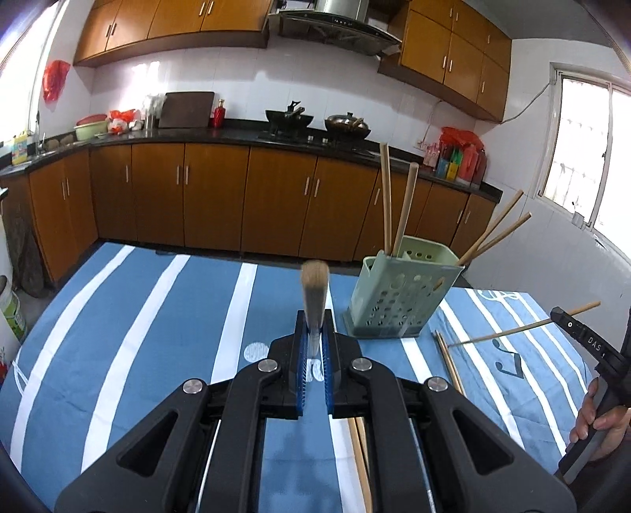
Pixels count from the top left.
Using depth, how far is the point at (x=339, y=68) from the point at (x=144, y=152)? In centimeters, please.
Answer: 151 centimeters.
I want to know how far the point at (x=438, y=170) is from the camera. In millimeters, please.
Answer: 1837 millimeters.
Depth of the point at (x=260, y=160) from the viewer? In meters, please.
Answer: 1.25 meters.
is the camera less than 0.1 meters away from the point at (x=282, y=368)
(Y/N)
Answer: Y.
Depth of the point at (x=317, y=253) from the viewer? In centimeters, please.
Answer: 164 centimeters.
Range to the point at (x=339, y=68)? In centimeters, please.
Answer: 147 centimeters.
